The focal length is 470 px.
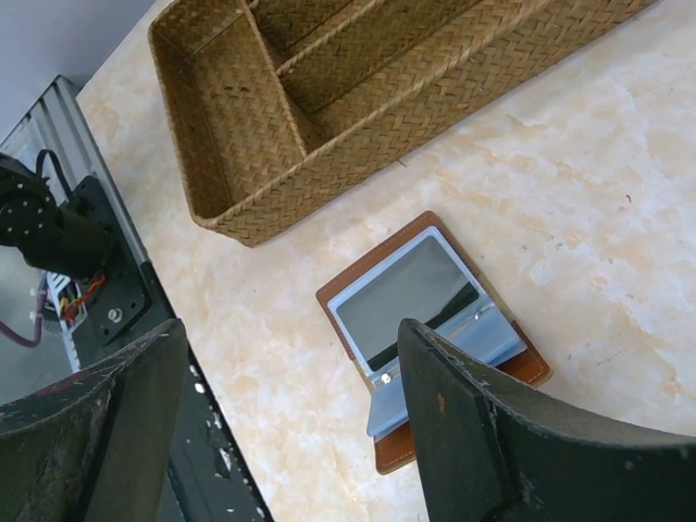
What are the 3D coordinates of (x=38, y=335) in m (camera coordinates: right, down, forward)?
(-0.330, 0.080, 0.469)

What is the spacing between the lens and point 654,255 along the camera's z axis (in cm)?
27.7

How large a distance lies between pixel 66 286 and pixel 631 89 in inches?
20.77

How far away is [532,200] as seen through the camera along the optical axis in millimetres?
312

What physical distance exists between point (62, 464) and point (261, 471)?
0.302 meters

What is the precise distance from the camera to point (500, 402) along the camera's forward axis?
0.281 feet

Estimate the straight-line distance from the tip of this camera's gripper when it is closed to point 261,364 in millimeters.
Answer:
229

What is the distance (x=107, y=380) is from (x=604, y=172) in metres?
0.302

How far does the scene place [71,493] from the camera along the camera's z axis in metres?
0.069

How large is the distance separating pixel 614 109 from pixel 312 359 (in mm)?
258

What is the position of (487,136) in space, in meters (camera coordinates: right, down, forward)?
(0.096, -0.086, 0.336)

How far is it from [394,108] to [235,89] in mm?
215

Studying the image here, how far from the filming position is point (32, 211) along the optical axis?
365 millimetres

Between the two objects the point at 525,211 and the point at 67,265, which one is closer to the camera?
the point at 525,211

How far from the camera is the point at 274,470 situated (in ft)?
1.103

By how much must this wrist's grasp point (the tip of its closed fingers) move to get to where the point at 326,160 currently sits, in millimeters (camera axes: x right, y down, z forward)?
(3, -90, 173)

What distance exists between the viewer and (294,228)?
15.10 inches

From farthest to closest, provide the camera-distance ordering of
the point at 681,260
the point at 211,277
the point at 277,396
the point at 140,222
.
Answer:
the point at 140,222 > the point at 211,277 > the point at 277,396 > the point at 681,260

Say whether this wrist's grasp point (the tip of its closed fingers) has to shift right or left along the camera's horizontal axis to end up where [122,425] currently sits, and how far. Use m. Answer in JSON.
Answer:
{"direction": "left", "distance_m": 0.027}

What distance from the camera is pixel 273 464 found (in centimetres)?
33.8

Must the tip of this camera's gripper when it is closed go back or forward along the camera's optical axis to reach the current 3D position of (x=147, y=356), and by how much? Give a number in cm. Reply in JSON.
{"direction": "back", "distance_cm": 4.2}

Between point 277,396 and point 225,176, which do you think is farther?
point 225,176

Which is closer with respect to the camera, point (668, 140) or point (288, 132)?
point (668, 140)

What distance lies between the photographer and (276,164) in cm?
40.5

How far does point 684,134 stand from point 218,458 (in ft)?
1.241

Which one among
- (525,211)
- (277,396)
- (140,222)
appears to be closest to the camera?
(525,211)

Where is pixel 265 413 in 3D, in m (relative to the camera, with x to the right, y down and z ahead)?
(-0.063, 0.116, 0.351)
